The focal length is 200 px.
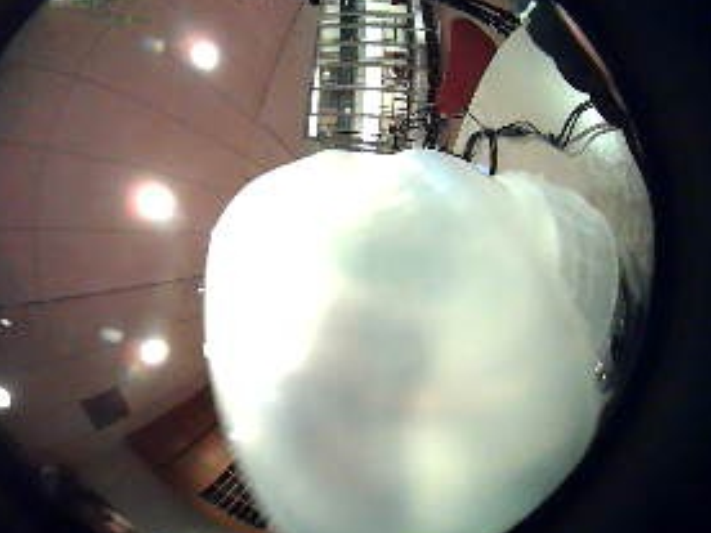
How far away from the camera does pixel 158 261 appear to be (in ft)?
4.258

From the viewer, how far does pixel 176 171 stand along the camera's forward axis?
1191 mm

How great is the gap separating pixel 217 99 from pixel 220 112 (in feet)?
0.479

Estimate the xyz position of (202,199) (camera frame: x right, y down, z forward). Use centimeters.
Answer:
(-158.3, -68.9, 161.0)

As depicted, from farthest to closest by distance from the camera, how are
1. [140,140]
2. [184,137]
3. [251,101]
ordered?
[251,101]
[184,137]
[140,140]

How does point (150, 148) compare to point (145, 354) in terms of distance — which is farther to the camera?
point (145, 354)

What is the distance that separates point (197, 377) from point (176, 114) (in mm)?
3457

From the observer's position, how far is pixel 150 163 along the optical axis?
91.5 cm

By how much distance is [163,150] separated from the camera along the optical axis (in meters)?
0.980

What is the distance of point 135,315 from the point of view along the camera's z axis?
1135 mm

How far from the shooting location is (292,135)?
274.3 centimetres

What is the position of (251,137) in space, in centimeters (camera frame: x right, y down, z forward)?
(-124.6, -162.0, 194.0)

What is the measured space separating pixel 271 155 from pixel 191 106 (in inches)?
58.18

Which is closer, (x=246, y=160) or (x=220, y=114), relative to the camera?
(x=220, y=114)

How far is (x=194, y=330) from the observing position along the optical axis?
2.010 metres

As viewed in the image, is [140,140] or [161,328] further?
[161,328]

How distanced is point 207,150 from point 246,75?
107.4 cm

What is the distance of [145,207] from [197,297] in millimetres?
1299

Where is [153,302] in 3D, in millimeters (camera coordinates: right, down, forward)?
(-1962, 439, 1332)

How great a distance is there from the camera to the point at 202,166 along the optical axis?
1450 millimetres

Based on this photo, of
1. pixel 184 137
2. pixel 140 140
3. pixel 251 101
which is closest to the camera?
pixel 140 140

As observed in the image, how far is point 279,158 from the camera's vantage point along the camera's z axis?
2684 mm

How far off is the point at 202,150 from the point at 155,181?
0.595 m
